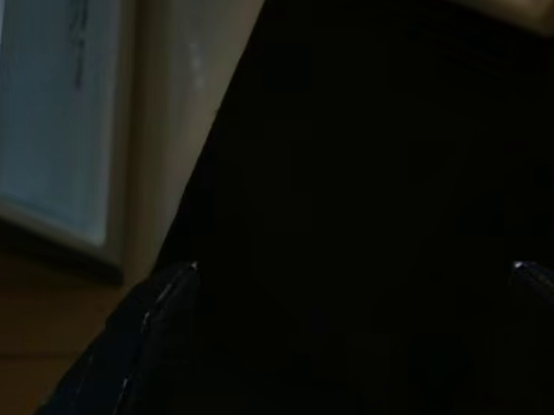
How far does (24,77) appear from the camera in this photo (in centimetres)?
46.9

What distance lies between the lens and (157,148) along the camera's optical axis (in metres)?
0.689

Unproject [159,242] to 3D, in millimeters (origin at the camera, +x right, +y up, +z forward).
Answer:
(-126, -38, 663)

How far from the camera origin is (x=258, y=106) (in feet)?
2.265

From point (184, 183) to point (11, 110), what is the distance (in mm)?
252

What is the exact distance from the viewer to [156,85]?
709mm

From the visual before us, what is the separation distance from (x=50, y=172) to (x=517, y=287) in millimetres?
474

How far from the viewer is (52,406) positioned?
72mm

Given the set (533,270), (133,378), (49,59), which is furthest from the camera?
(49,59)

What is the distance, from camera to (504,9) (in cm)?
62.8

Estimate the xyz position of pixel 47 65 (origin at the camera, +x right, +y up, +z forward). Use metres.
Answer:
(-0.190, 0.119, 0.513)

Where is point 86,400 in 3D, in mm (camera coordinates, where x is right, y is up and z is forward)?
(-22, -22, 70)

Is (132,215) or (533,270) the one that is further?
(132,215)

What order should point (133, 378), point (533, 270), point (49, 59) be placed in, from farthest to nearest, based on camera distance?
point (49, 59) → point (533, 270) → point (133, 378)

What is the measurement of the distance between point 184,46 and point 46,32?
229 mm

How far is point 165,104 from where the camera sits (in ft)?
2.302

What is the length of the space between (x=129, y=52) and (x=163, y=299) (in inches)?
24.81

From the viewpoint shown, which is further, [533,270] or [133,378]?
[533,270]

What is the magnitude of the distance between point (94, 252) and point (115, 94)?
0.170 m

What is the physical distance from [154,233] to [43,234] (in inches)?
7.86

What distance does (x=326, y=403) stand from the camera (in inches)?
23.77

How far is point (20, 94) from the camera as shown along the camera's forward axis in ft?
1.510
